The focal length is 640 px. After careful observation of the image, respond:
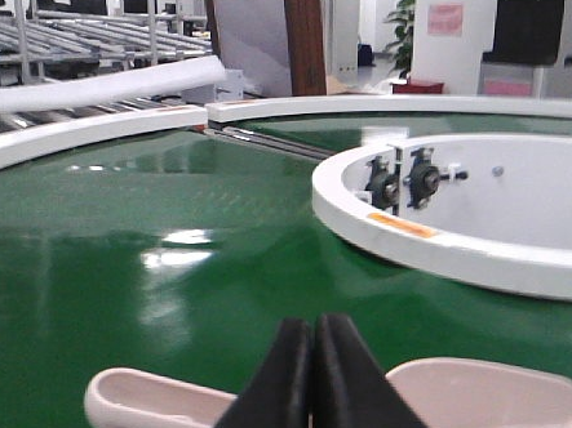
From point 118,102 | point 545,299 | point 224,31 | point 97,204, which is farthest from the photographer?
point 224,31

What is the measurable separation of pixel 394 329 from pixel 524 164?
2.239 ft

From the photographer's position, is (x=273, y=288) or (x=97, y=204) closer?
(x=273, y=288)

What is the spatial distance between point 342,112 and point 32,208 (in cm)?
91.1

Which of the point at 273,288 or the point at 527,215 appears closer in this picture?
the point at 273,288

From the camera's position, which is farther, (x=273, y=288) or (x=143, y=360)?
(x=273, y=288)

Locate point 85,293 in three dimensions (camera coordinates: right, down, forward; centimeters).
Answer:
(-17.8, 7.1, 57.9)

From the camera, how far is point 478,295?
574 millimetres

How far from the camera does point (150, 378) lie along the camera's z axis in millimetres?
295

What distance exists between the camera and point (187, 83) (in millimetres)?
1798

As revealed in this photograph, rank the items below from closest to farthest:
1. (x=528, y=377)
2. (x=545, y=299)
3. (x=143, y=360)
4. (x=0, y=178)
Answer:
(x=528, y=377) → (x=143, y=360) → (x=545, y=299) → (x=0, y=178)

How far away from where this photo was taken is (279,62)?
2041 mm

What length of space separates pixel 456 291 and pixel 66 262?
379 millimetres

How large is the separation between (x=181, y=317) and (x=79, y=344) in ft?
0.27

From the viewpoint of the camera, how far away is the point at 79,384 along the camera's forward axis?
44.5 centimetres

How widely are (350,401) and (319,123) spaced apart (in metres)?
1.36

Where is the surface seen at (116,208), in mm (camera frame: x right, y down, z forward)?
(-213, -8, 815)

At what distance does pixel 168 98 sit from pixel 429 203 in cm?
101.7

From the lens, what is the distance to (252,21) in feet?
6.87

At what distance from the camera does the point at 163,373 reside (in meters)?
0.46

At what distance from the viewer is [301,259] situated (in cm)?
65.6

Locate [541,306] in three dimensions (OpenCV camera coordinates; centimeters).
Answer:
(22.3, 8.1, 55.3)

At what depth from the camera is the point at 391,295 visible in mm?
576
